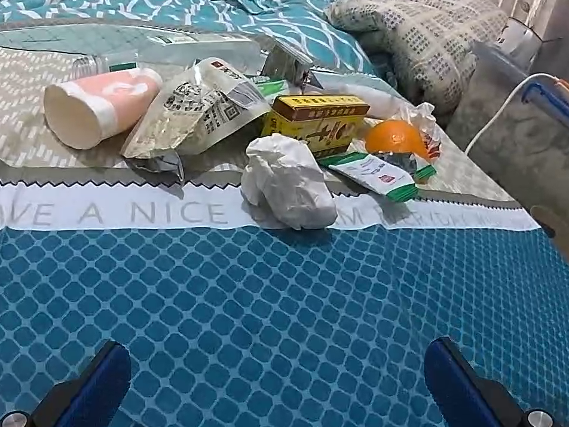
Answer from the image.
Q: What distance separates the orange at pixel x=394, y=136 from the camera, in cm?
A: Maybe 37.3 centimeters.
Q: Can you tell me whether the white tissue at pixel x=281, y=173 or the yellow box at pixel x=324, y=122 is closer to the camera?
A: Looks like the white tissue.
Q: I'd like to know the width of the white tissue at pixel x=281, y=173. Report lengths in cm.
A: My estimate is 5.4 centimeters.
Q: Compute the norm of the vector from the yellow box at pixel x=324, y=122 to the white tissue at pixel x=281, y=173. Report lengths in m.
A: About 0.107 meters.
